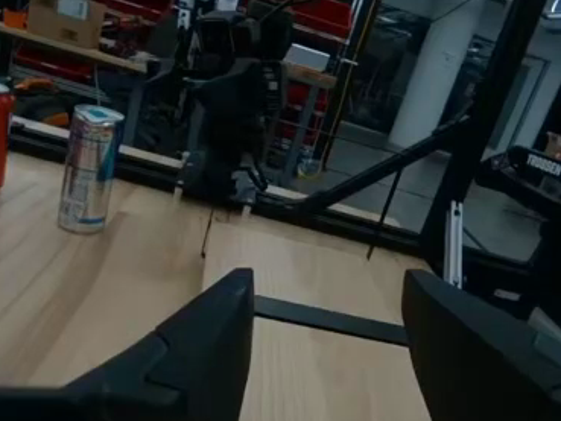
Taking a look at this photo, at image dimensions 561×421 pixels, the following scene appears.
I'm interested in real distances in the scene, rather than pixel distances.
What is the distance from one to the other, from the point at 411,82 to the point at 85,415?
520.5cm

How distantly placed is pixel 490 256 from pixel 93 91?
10.448 feet

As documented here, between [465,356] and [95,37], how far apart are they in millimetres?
2984

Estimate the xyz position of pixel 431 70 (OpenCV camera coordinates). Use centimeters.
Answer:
(149.2, -138.4, 483.5)

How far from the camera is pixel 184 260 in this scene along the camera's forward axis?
568mm

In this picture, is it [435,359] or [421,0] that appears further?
[421,0]

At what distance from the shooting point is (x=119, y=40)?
299.3cm

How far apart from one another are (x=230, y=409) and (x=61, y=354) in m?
0.336

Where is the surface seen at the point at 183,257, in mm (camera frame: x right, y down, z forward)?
(-113, 55, 575)

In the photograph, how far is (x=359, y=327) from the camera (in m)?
0.443

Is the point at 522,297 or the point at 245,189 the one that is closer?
the point at 245,189

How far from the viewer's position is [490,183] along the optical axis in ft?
2.716

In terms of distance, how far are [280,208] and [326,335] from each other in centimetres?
38.8

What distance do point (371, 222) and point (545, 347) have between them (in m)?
0.781

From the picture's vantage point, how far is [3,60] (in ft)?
10.279

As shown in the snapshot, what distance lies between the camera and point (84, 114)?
0.520 meters

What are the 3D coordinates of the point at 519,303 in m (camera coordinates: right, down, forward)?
(0.424, 0.165, 0.863)

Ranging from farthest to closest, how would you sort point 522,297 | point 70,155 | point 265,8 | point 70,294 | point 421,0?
1. point 421,0
2. point 522,297
3. point 265,8
4. point 70,155
5. point 70,294

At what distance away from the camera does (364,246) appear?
791mm

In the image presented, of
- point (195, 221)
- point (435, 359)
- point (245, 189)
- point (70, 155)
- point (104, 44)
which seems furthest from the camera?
point (104, 44)

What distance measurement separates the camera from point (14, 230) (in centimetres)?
52.3

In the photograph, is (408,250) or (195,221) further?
(408,250)

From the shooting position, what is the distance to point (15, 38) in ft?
9.007
